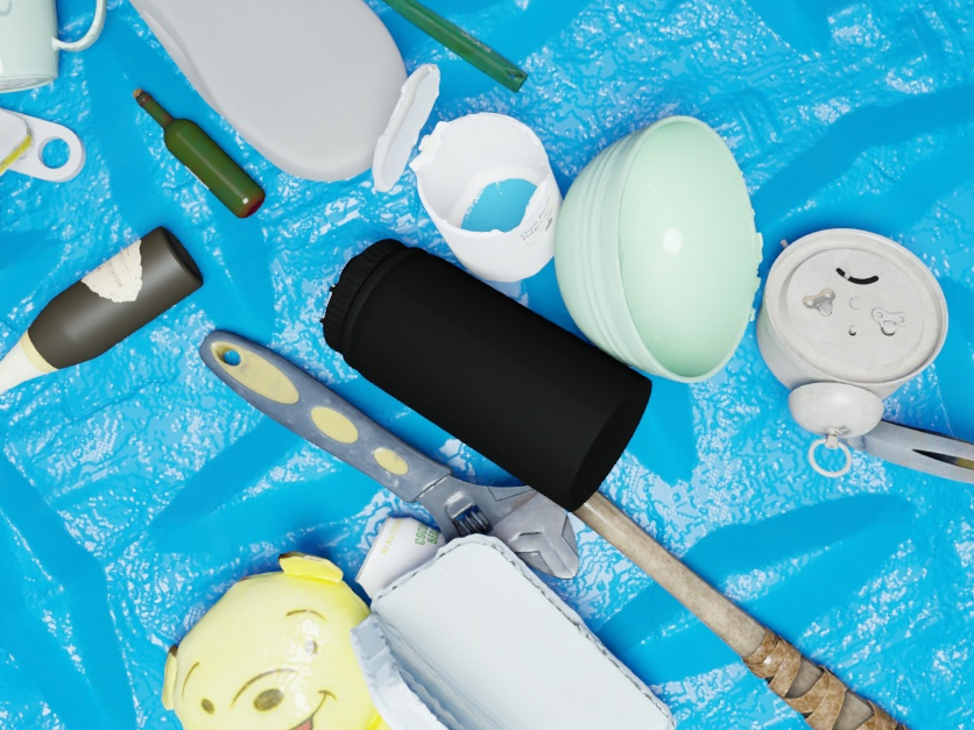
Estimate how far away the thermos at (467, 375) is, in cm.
62.1
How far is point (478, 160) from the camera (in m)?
0.56
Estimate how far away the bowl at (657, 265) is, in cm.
62.7
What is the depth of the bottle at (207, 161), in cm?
67.4
